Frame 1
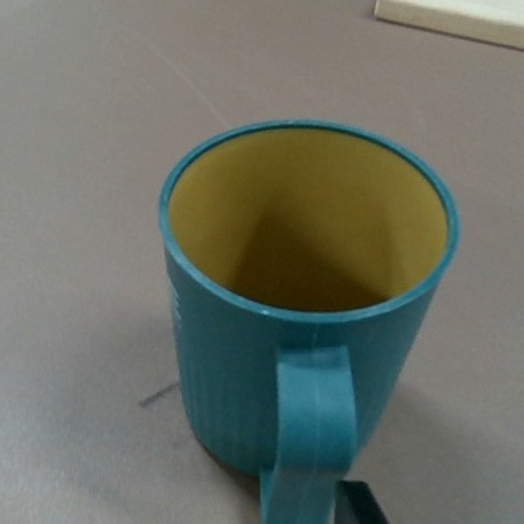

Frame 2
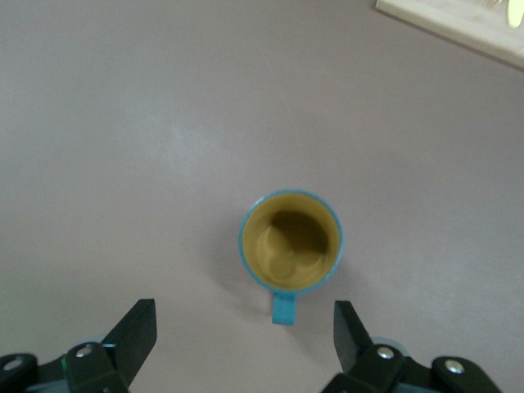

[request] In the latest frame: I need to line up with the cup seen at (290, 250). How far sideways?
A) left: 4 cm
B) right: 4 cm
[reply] B
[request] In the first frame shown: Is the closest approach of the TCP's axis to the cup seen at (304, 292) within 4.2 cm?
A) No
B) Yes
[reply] A
